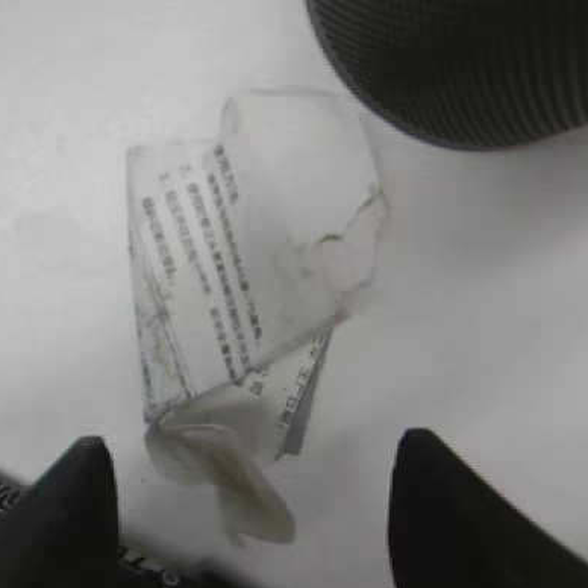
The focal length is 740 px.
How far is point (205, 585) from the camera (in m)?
0.167
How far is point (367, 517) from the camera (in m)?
0.169
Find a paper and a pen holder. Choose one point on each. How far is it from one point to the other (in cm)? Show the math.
Paper: at (237, 319), depth ≈ 13.9 cm
Pen holder: at (469, 75), depth ≈ 12.0 cm
Gap in the image plane ≈ 5.4 cm
Depth gap = 13.9 - 12.0 = 1.9 cm
Total distance = sqrt(gap in the image plane^2 + depth gap^2) = sqrt(5.4^2 + 1.9^2) = 5.7 cm
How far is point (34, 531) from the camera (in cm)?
8.8
